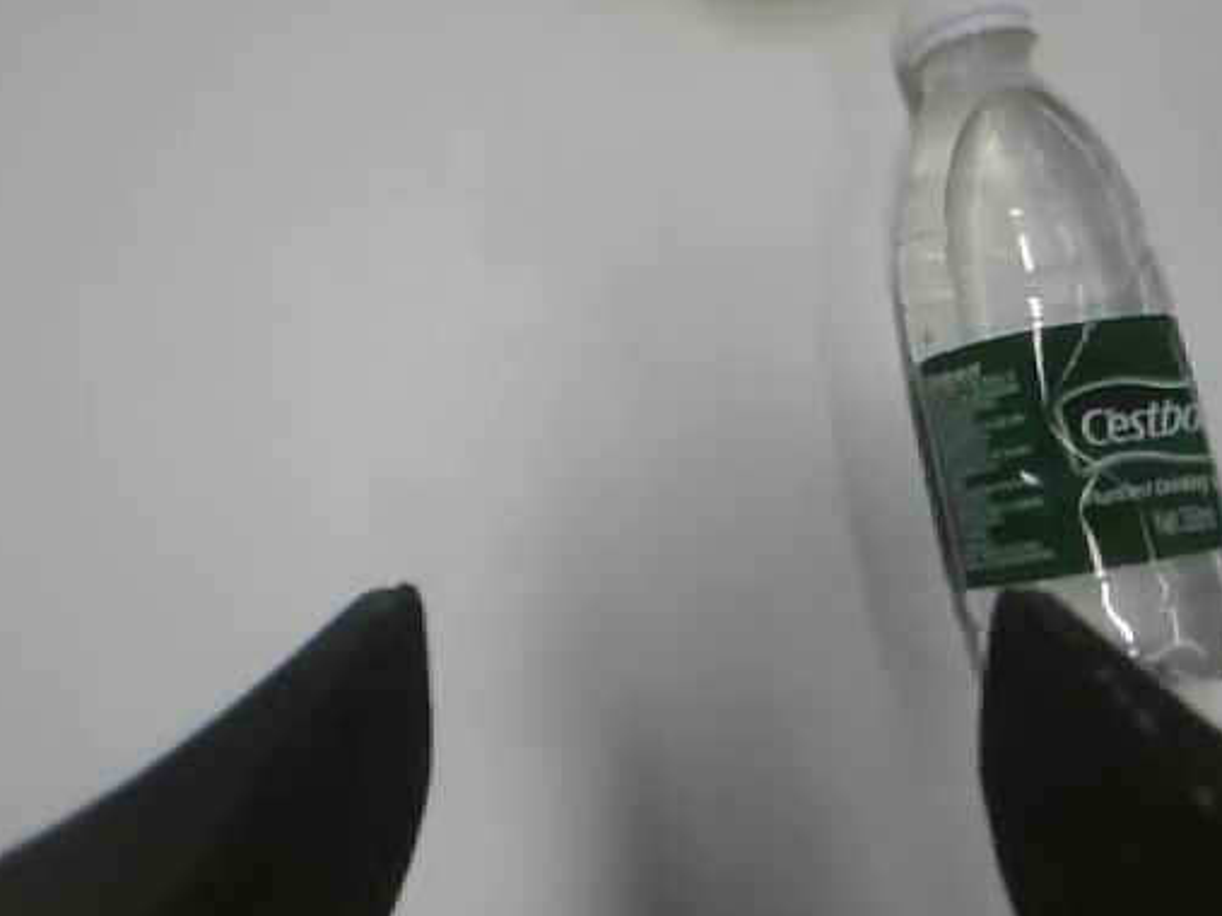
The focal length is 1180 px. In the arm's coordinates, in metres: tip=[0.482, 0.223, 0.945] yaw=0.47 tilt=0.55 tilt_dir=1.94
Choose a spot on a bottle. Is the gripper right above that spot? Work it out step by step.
Bottle: pixel (1064, 329)
Where the gripper would land: (646, 626)
Error right in the image ~ 0.088 m
Error up in the image ~ 0.065 m
Image right, in the arm's axes = (cos(yaw), sin(yaw)) = (cos(0.47), sin(0.47)) = (0.892, 0.453)
Image up, in the arm's axes = (-sin(yaw), cos(yaw)) = (-0.453, 0.892)
Move = error right * image right + error up * image up = 0.088 * (0.892, 0.453) + 0.065 * (-0.453, 0.892) = (0.049, 0.098) m
Goal = tip + move = (0.482, 0.223) + (0.049, 0.098) = (0.531, 0.321) m
Distance to move = sqrt(0.049**2 + 0.098**2) = 0.110 m
Lined up (within 0.02 m)? 0.110 >= 0.02, so no
